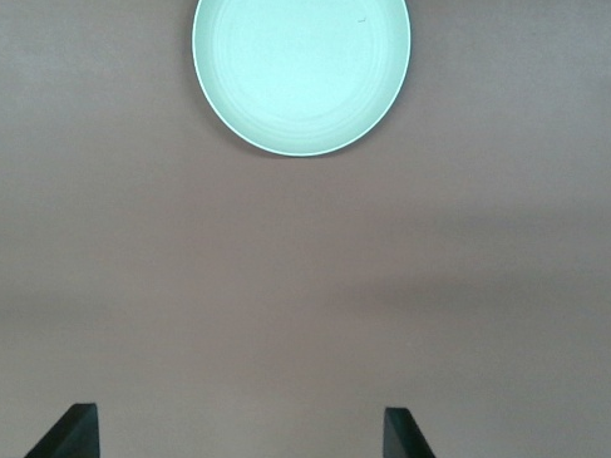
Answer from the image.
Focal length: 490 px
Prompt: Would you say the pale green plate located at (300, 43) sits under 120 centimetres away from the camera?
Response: Yes.

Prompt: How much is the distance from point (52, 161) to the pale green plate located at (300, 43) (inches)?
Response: 12

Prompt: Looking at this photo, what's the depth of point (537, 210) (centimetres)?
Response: 58

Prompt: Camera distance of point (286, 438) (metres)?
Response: 0.63

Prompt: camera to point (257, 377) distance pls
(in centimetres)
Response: 61

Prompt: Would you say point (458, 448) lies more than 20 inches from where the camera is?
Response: Yes.

